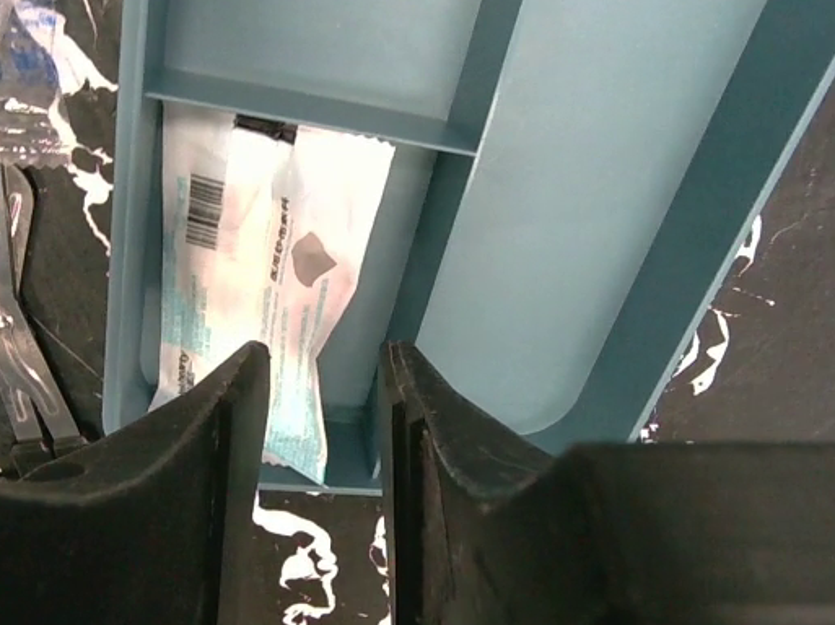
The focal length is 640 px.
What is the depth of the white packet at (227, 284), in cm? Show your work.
Actual span ≈ 5.1 cm
Edge pixels: (163, 270), (344, 311)
Span in pixels = √((344 − 163)² + (311 − 270)²) = 186 px
Distance from the camera = focal length × actual span ÷ span in pixels = 640 × 5.1 ÷ 186 = 17.5 cm
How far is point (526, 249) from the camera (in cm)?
18.9
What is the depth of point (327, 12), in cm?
14.9
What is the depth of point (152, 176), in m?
0.15
